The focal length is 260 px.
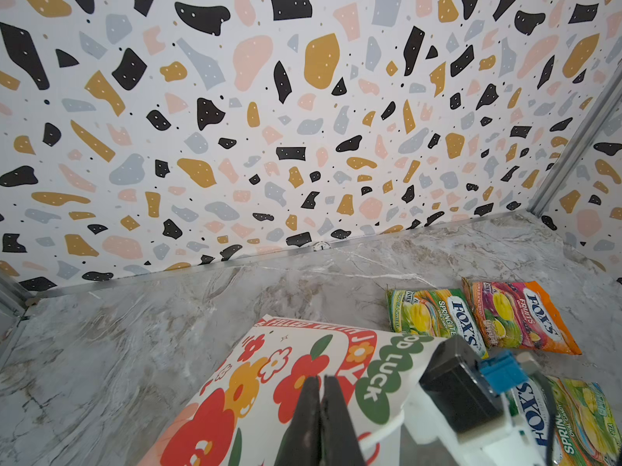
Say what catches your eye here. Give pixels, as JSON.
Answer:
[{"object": "white cord handle", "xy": [383, 432]}]

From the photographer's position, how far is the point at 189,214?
19.47 inches

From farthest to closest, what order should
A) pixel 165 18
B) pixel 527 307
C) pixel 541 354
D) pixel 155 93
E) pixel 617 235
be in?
pixel 617 235, pixel 527 307, pixel 541 354, pixel 155 93, pixel 165 18

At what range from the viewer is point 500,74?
467 millimetres

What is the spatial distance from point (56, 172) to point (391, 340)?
50.7cm

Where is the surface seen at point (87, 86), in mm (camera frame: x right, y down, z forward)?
(-280, -172, 353)

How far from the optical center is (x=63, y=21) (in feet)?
1.036

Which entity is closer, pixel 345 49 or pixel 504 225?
pixel 345 49

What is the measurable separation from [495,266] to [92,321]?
2.540 feet

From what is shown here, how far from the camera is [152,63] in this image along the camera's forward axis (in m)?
0.355

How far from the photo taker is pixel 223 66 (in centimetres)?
37.3

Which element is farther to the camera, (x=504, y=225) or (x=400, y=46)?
(x=504, y=225)

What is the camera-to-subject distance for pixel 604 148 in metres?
0.556

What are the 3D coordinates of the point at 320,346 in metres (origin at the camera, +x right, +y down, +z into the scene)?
(0.007, 0.074, 0.177)

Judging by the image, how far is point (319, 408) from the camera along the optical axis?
0.257ft

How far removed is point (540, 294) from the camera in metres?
0.460

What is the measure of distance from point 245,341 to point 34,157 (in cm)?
40.3

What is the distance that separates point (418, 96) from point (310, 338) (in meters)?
0.442
